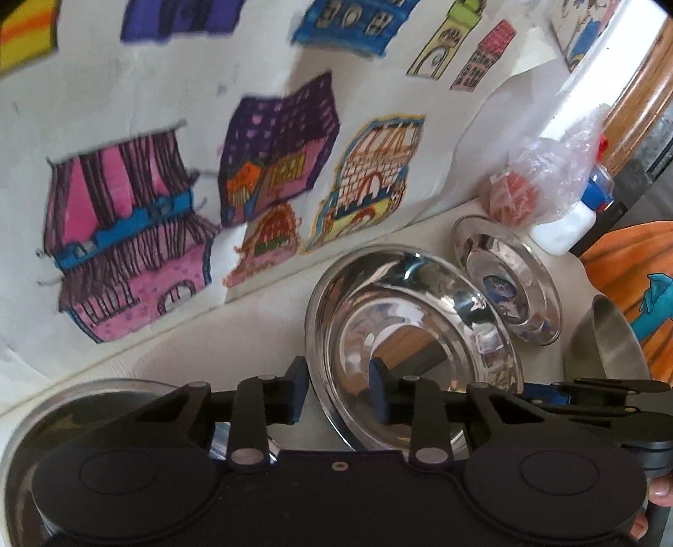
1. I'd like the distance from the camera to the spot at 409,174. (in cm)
21.0
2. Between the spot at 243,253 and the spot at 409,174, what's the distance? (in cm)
13.0
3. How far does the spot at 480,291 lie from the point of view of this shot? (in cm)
21.9
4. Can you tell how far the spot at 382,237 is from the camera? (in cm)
25.6
